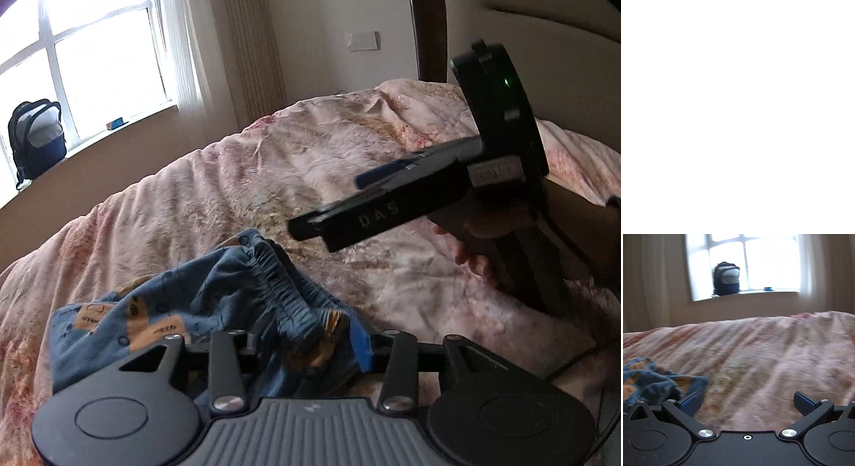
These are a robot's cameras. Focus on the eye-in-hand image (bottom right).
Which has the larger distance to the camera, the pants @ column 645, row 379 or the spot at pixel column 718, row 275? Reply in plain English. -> The spot at pixel column 718, row 275 is the more distant one.
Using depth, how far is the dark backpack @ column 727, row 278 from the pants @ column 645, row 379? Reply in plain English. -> It's about 1.60 metres.
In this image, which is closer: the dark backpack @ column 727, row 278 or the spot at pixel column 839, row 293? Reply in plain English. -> The spot at pixel column 839, row 293 is in front.
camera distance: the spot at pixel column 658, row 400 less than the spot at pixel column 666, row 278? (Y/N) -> Y
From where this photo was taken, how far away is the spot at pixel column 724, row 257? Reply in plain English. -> I'd say 1.98 metres.
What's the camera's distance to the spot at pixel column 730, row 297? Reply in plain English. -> Close to 1.55 metres.
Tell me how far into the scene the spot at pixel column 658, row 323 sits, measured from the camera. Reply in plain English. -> It's roughly 1.70 metres from the lens.
